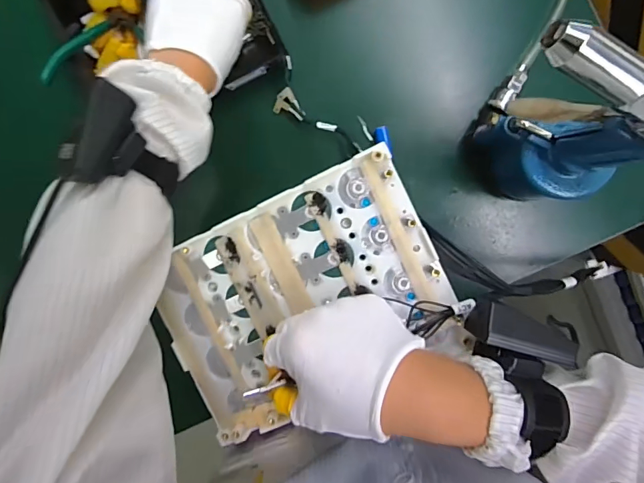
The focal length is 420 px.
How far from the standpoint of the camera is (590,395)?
307 mm

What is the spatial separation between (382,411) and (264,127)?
1.145ft

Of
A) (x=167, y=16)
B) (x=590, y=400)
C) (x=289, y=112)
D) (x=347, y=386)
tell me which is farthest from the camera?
(x=289, y=112)

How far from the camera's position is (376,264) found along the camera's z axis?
13.71 inches

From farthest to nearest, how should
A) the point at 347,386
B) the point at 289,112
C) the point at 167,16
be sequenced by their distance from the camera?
the point at 289,112 > the point at 167,16 > the point at 347,386

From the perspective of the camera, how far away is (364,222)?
13.56 inches

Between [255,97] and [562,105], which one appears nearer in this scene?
[562,105]

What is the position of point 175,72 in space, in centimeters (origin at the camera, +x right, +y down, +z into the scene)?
(-12.0, -13.8, 33.4)

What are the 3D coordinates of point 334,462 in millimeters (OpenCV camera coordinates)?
(11, 206, 391)

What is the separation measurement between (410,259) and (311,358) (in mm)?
119

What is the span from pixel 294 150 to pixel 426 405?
1.047 ft

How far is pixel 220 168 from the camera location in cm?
52.8

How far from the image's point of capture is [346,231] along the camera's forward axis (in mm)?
348

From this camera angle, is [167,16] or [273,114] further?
[273,114]

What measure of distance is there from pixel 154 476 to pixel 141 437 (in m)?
0.03

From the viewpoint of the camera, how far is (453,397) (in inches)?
10.71

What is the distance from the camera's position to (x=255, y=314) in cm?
35.8

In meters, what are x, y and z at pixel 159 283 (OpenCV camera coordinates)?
(-0.124, 0.032, 0.312)

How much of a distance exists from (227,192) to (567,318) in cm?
83.0

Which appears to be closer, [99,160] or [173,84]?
[99,160]

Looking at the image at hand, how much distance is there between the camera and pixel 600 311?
85.4cm

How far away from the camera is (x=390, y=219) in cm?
34.0

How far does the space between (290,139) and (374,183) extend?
0.18 metres
